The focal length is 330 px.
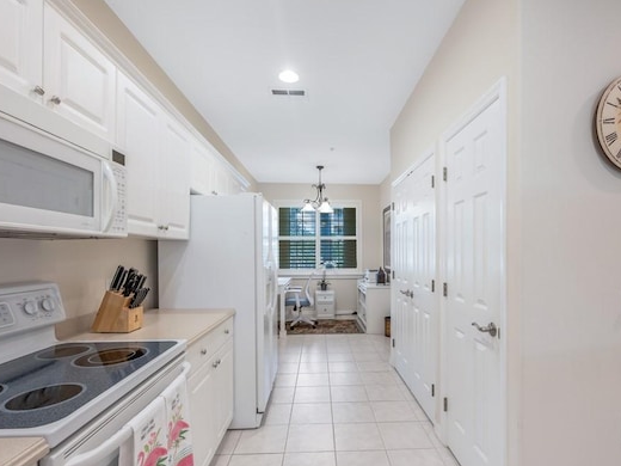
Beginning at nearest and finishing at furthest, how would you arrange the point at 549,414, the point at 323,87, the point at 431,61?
1. the point at 549,414
2. the point at 431,61
3. the point at 323,87

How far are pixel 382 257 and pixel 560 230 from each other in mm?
5480

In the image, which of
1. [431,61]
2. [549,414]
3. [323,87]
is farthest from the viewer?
[323,87]

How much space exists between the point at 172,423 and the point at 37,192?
0.97m

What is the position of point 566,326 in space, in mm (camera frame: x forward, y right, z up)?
(1328, 1094, -400)

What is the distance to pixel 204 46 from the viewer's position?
2327 mm

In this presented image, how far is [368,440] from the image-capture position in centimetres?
230

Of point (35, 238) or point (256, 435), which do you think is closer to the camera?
point (35, 238)

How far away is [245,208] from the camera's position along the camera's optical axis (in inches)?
103

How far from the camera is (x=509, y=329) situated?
1412 millimetres

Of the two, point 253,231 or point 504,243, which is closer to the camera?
point 504,243

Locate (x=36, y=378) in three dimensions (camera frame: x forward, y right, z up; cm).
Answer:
(123, -98, -52)

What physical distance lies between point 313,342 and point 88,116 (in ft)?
13.4

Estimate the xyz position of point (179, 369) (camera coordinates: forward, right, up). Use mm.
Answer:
(1542, -597, -631)

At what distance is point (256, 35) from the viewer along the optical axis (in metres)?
2.19

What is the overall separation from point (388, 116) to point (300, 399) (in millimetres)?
2955

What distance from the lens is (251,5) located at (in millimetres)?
1933

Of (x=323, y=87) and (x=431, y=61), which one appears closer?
(x=431, y=61)

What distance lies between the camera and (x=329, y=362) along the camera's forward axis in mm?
3924

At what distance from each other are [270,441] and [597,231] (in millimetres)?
2349

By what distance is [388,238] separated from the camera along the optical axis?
6.41 metres

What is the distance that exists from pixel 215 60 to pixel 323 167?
3.25 m

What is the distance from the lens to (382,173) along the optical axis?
6056mm
